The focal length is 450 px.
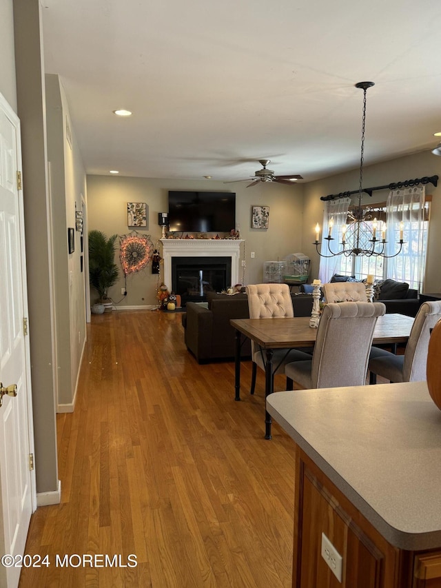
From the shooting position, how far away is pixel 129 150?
6203mm

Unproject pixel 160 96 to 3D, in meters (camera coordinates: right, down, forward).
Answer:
(-0.52, -1.69, 3.82)

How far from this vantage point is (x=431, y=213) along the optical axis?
19.6 feet

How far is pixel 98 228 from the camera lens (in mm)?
8773

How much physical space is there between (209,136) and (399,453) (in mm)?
4815

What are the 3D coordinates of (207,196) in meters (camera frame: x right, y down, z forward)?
(-0.28, -2.01, 9.16)

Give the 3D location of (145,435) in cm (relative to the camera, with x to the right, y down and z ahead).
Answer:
(-56, 106, 333)

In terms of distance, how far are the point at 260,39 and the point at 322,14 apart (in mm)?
431

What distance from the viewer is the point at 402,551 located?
87 cm

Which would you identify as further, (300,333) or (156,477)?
(300,333)

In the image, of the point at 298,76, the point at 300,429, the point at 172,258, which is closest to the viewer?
the point at 300,429

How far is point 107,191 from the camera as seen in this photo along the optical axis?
344 inches

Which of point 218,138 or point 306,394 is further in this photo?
point 218,138

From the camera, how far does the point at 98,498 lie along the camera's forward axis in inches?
99.4

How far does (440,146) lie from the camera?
102 inches

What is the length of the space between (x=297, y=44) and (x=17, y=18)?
1.61 metres

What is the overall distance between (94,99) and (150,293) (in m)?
5.50

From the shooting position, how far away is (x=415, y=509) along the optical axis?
0.88 metres

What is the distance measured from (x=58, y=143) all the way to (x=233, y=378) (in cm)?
279

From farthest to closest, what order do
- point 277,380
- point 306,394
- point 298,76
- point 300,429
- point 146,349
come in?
1. point 146,349
2. point 277,380
3. point 298,76
4. point 306,394
5. point 300,429

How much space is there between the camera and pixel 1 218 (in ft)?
5.68

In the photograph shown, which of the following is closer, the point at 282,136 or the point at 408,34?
the point at 408,34

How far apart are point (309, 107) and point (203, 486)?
3.34 meters
